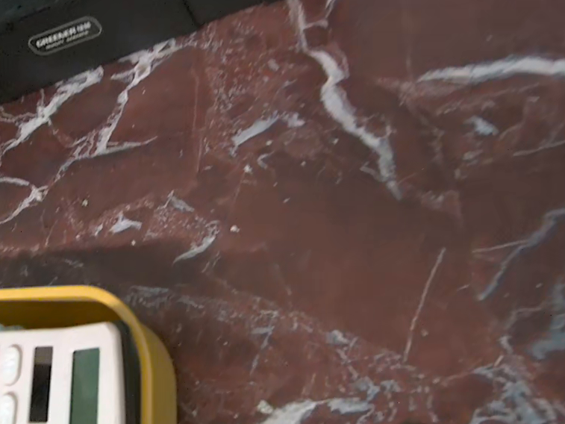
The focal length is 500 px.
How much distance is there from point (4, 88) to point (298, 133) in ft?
0.86

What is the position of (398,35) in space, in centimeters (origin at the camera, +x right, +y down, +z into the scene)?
(7.2, -11.0, 35.8)

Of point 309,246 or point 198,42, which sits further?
point 198,42

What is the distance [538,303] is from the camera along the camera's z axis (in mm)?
298

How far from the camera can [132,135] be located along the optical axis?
14.97 inches

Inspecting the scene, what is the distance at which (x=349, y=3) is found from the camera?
1.222 ft

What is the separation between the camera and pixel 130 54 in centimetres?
39.9

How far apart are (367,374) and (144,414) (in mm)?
122

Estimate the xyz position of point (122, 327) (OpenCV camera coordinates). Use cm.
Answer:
(-8.5, 5.6, 25.7)

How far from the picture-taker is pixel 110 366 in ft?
0.76

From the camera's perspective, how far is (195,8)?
0.37 m

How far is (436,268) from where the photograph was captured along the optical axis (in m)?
0.31

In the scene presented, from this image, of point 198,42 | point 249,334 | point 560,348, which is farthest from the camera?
point 198,42

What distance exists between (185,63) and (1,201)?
0.19 metres

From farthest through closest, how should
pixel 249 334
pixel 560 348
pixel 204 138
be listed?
1. pixel 204 138
2. pixel 249 334
3. pixel 560 348

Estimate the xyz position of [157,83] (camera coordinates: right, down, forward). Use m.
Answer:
(-0.101, -0.096, 0.389)

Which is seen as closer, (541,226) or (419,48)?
(541,226)

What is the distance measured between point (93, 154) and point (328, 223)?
0.19 m

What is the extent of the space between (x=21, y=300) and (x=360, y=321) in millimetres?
200

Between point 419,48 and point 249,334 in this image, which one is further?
point 419,48

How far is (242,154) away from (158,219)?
0.07 meters

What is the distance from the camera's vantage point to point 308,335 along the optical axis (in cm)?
31.2

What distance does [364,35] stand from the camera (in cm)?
36.2
